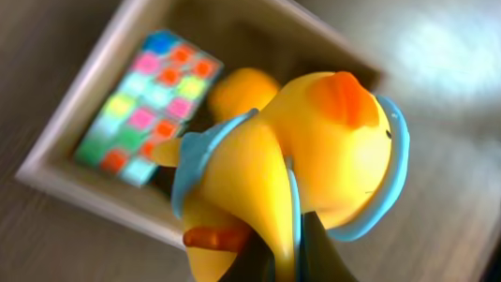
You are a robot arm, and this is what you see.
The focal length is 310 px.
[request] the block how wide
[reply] 59 mm
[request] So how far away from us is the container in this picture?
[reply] 208 mm
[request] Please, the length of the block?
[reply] 121 mm
